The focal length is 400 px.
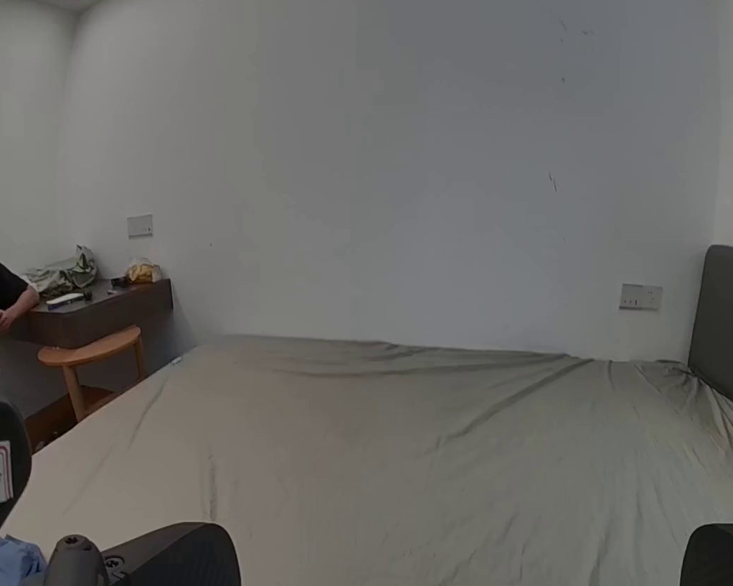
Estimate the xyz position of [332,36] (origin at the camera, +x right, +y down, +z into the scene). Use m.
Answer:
(-0.182, -0.996, 1.376)

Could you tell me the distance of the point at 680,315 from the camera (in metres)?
1.204

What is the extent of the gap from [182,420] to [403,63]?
1.360 metres

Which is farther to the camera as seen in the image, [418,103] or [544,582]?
[418,103]

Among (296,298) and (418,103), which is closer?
(418,103)

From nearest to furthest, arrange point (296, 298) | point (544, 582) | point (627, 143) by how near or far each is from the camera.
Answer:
point (544, 582) → point (627, 143) → point (296, 298)

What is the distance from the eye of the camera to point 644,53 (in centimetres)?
107.3

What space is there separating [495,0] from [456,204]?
82.1 cm

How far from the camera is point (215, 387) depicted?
119.0cm

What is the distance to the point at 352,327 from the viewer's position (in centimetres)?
156.7

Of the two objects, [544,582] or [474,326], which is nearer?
[544,582]

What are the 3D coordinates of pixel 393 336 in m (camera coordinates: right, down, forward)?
(0.104, 0.165, 1.528)

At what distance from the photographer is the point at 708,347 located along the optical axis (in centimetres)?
104.1

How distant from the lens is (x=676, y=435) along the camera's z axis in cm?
75.7

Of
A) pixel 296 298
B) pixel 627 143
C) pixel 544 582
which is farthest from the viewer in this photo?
pixel 296 298

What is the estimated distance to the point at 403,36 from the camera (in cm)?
131.0

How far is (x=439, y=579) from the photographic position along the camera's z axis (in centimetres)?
48.5

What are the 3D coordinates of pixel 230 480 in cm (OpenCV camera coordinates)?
(-30.0, 37.3, 74.9)

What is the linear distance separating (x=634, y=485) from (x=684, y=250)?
3.369ft

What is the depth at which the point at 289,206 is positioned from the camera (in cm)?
154.3

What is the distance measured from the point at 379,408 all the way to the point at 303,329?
672 millimetres

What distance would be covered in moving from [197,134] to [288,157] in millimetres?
477

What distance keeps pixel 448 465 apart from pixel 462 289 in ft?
2.555
